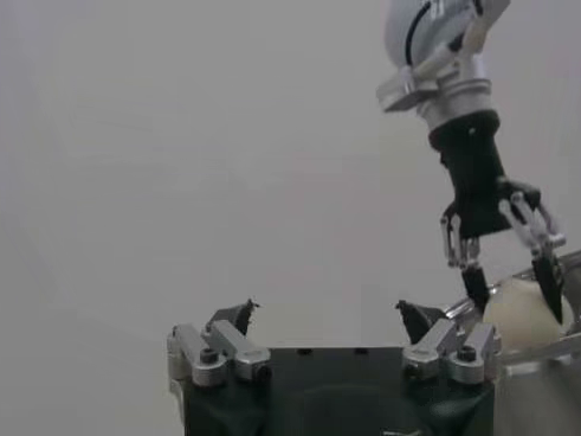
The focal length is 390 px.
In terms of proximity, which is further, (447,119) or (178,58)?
(178,58)

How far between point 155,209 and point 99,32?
0.313 metres

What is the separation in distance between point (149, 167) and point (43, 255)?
20.9 cm

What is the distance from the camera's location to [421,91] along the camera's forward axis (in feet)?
1.108

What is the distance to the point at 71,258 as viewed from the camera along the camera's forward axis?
0.616 m

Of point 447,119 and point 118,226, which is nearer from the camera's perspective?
point 447,119

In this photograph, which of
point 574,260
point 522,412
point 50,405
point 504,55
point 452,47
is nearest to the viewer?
point 522,412

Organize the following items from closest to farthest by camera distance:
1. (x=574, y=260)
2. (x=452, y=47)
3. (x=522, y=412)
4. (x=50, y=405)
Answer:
(x=522, y=412)
(x=452, y=47)
(x=574, y=260)
(x=50, y=405)

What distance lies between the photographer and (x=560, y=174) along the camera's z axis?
2.293 ft

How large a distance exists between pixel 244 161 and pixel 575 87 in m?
0.665

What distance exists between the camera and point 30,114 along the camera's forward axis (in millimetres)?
631

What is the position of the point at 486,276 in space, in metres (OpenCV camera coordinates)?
(0.338, 0.101, 0.654)

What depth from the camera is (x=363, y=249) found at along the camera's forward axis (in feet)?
2.127

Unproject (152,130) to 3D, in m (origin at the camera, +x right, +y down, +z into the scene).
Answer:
(-0.227, -0.142, 0.647)

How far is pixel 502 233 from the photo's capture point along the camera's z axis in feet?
2.197

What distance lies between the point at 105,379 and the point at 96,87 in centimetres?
46.4

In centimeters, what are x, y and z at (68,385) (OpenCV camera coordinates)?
(-33.6, 25.3, 59.5)

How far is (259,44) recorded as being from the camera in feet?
2.250

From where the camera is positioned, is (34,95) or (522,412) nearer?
(522,412)

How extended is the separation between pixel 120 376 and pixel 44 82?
0.482 metres

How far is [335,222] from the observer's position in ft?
2.140

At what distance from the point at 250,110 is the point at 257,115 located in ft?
0.048

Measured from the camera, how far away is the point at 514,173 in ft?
2.270
